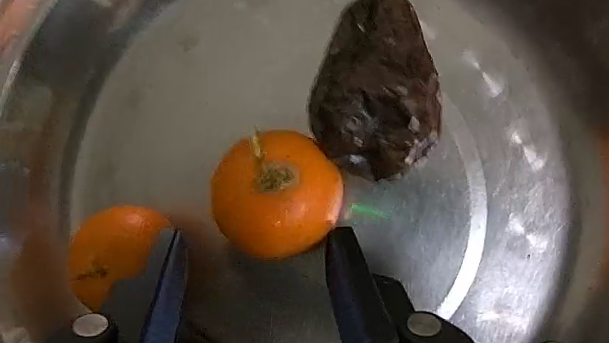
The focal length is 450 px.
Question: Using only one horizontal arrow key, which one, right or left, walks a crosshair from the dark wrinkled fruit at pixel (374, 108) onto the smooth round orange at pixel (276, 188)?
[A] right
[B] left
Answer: B

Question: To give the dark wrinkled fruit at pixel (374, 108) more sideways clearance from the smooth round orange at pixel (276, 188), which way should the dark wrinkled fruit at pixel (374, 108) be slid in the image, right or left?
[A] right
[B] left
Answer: A

